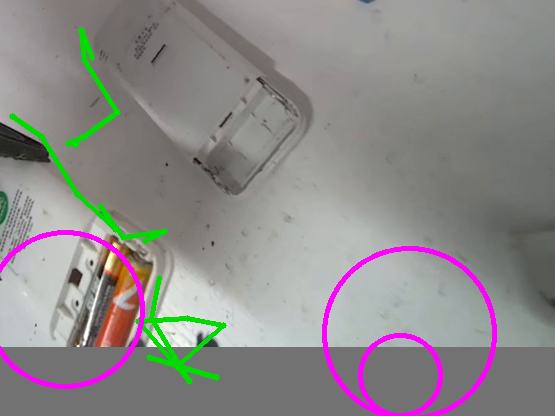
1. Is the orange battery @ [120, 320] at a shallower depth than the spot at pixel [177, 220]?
yes
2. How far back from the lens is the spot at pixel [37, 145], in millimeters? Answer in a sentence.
The spot at pixel [37, 145] lies at roughly 177 mm from the camera.
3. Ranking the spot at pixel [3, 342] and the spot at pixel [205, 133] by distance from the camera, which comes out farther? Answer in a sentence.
Between the spot at pixel [205, 133] and the spot at pixel [3, 342], the one that lies farther from the camera is the spot at pixel [3, 342].
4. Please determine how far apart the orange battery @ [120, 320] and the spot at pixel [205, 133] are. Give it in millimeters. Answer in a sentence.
The straight-line distance between the orange battery @ [120, 320] and the spot at pixel [205, 133] is 90 mm.
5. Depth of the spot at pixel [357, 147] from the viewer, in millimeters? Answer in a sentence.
Seen from the camera, the spot at pixel [357, 147] lies at a depth of 198 mm.
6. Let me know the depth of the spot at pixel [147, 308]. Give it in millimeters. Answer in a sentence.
Seen from the camera, the spot at pixel [147, 308] lies at a depth of 147 mm.
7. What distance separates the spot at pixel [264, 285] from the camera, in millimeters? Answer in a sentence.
The spot at pixel [264, 285] is at a depth of 204 mm.
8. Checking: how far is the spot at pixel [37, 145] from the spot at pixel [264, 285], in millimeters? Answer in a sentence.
In the real scene, the spot at pixel [37, 145] and the spot at pixel [264, 285] are separated by 123 mm, point to point.
